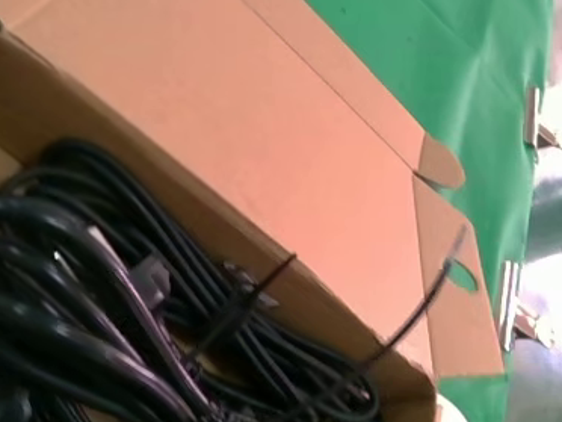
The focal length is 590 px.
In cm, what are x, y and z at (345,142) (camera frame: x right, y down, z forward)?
(3.7, -4.0, 35.5)

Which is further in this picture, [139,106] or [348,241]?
[348,241]

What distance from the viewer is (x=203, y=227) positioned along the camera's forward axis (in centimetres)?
24.2

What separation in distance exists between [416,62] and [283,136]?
216 mm

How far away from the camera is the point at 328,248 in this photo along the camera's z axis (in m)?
0.273

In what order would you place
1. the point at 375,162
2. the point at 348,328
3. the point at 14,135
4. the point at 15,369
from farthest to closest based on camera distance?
1. the point at 375,162
2. the point at 348,328
3. the point at 14,135
4. the point at 15,369

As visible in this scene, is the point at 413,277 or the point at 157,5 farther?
the point at 413,277

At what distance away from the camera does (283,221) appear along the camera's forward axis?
10.16 inches

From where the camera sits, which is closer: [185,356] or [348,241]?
[185,356]

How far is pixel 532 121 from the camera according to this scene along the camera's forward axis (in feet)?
1.891

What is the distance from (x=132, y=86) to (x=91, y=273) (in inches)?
3.43

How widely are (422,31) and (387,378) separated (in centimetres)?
31.9

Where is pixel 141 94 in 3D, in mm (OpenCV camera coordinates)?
(-55, -46, 233)

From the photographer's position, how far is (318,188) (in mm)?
299

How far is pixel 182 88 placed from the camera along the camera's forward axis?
25.8cm

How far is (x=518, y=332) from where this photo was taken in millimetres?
485

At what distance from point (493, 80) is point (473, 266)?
0.803 feet

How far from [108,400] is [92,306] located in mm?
30

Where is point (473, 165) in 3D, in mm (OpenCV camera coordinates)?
(154, -36, 484)

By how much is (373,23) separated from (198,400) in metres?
0.348

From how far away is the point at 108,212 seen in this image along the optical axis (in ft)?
0.731

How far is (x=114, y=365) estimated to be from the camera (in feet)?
0.550

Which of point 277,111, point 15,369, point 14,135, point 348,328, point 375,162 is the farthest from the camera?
point 375,162
